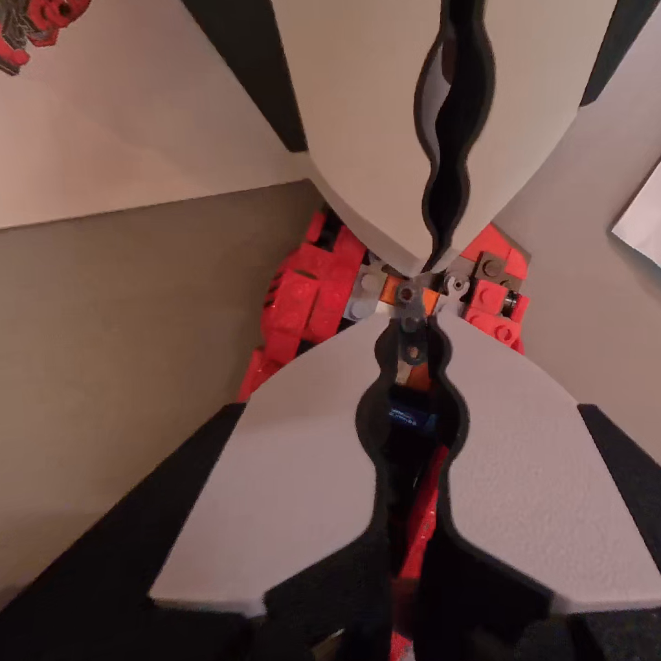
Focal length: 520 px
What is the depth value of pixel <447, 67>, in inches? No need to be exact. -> It's 5 inches away.
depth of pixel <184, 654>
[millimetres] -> That's 60 millimetres.
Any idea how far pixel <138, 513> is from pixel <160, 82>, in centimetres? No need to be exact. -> Somewhere around 13 centimetres.
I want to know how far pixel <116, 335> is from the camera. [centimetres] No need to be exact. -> Maybe 17 centimetres.
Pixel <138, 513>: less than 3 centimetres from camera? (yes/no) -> no
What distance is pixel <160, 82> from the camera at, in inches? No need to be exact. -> Its depth is about 6 inches.
